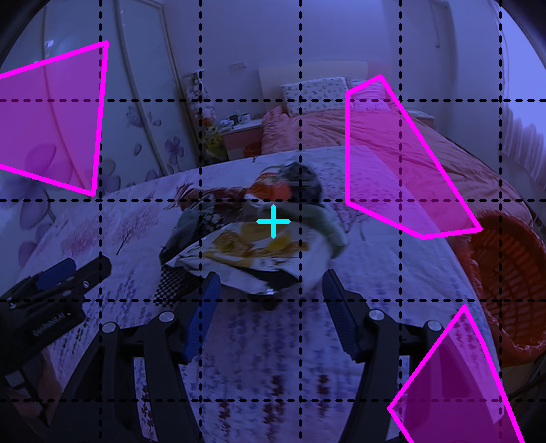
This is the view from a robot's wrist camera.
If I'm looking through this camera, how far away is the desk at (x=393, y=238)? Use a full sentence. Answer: Looking through the camera, the desk at (x=393, y=238) is about 23.3 centimeters away.
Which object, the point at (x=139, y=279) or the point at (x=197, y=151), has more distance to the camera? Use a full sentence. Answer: Of the point at (x=139, y=279) and the point at (x=197, y=151), the one with the larger depth is the point at (x=197, y=151).
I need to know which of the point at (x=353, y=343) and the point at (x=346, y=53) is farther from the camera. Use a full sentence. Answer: Checking the point at (x=353, y=343) against the point at (x=346, y=53), the farther from the camera turns out to be the point at (x=346, y=53).
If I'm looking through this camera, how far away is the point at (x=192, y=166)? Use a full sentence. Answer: In camera coordinates, the point at (x=192, y=166) has a depth of 210.7 centimeters.
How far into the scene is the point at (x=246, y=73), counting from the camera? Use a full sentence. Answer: The z-distance from the camera to the point at (x=246, y=73) is 175.0 centimeters.
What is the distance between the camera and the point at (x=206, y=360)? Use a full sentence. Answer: The distance from the camera to the point at (x=206, y=360) is 16.0 centimeters.
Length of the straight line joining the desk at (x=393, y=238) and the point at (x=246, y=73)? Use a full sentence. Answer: distance from the desk at (x=393, y=238) to the point at (x=246, y=73) is roughly 220.8 centimeters
